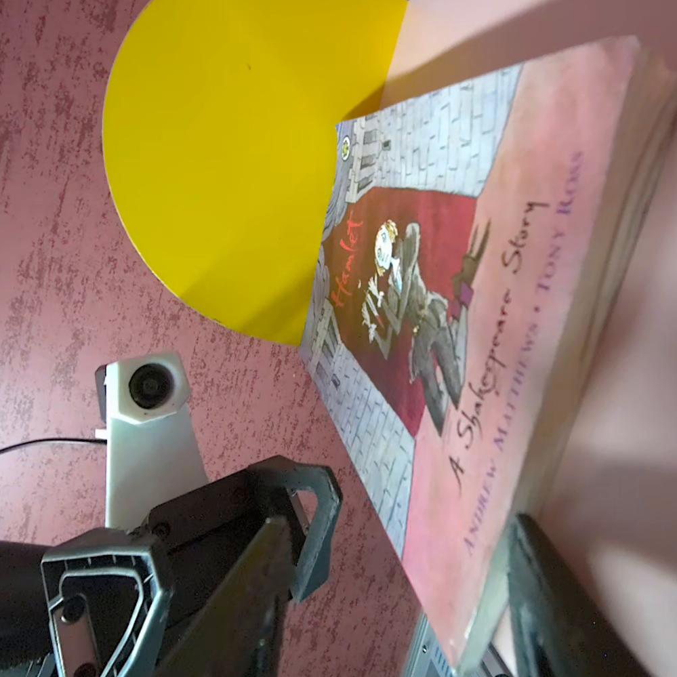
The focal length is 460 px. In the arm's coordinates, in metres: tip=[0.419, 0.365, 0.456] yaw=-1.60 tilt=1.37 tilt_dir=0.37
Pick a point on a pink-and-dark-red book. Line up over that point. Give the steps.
Pink-and-dark-red book: pixel (490, 312)
Where the gripper would land: (478, 556)
Offset right in the image: about 0.021 m
Offset up in the image: about 0.049 m
Image right, in the arm's axes = (cos(yaw), sin(yaw)) = (cos(-1.60), sin(-1.60)) = (-0.029, -1.000)
Image up, in the arm's axes = (-sin(yaw), cos(yaw)) = (1.000, -0.029)
Move = offset right * image right + offset up * image up = 0.021 * (-0.029, -1.000) + 0.049 * (1.000, -0.029) = (0.048, -0.022) m
New position = tip + move = (0.419, 0.365) + (0.048, -0.022) = (0.467, 0.343) m
Distance to move = sqrt(0.048^2 + (-0.022)^2) = 0.053 m
Lined up before moving (within 0.02 m)? 0.053 >= 0.02, so no
